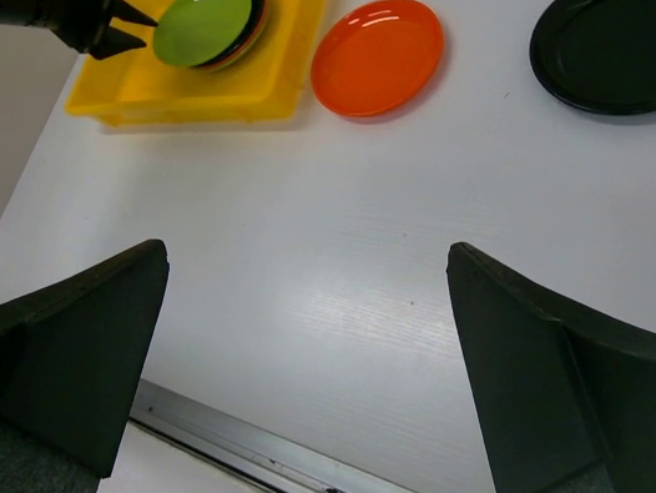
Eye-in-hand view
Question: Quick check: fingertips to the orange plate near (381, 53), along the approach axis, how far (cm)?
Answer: 38.0

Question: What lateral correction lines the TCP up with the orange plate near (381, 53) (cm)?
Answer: right 6.5

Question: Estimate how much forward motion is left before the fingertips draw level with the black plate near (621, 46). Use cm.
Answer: 28.3

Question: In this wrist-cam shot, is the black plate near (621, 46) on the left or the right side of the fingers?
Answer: right

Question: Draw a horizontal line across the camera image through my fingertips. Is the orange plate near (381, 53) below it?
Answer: no

